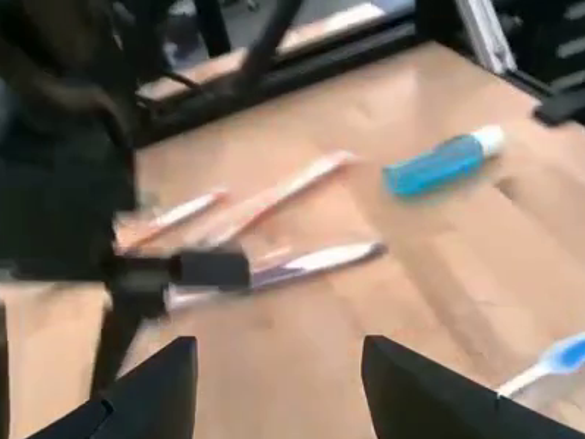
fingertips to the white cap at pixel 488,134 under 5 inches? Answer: no
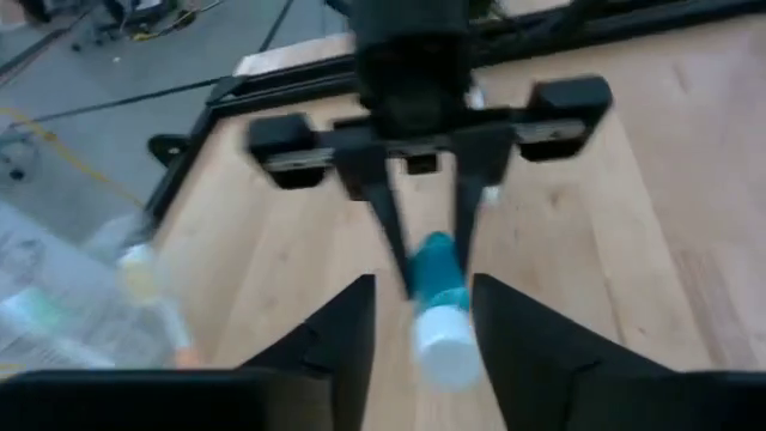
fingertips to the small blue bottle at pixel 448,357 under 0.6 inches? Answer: no
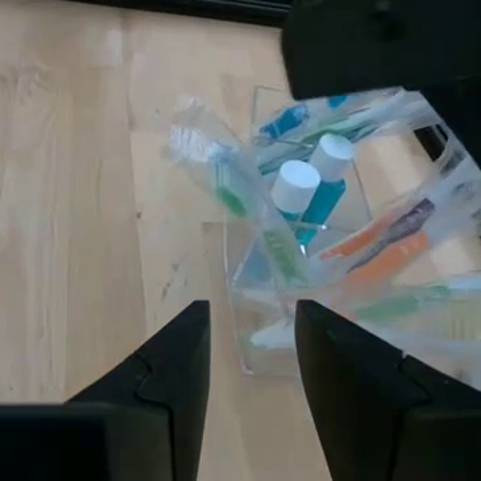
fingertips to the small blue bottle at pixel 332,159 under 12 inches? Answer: yes
